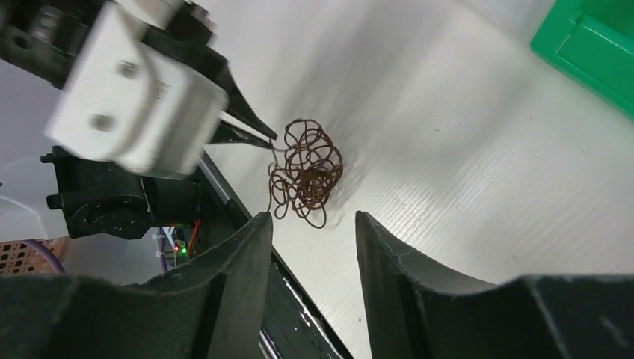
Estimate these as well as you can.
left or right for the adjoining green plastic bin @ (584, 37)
Right

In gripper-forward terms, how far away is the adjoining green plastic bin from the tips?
0.08 m

